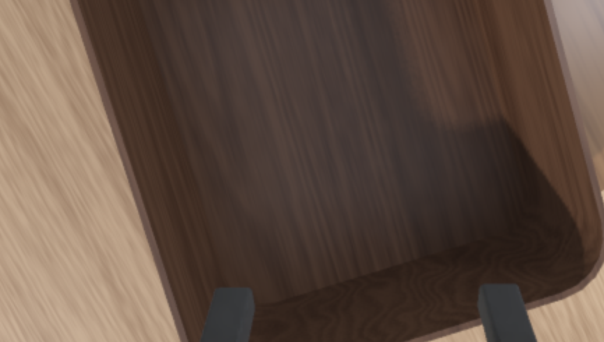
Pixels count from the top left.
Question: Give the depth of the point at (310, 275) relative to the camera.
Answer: ~30.5 cm

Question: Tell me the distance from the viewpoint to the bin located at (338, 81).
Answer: ~28.7 cm

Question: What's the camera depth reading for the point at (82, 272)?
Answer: ~31.1 cm

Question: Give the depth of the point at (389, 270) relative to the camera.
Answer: ~29.9 cm

